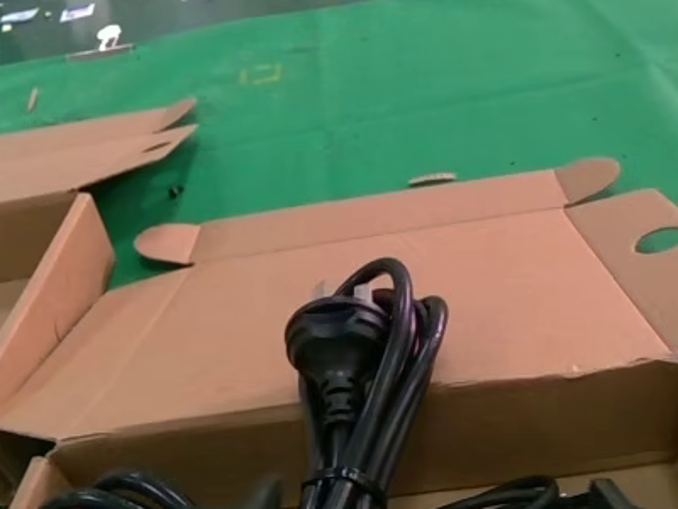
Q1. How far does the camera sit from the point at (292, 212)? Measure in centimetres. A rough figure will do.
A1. Estimated at 45 centimetres.

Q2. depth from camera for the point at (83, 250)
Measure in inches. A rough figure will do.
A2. About 16 inches.

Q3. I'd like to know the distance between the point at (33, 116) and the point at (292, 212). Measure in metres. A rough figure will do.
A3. ~0.35 metres

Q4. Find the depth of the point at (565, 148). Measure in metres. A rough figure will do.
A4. Estimated at 0.45 metres.

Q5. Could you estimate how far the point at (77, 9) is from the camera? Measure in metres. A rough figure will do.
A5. It's 3.51 metres away.

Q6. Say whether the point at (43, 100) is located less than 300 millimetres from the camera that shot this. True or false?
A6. false

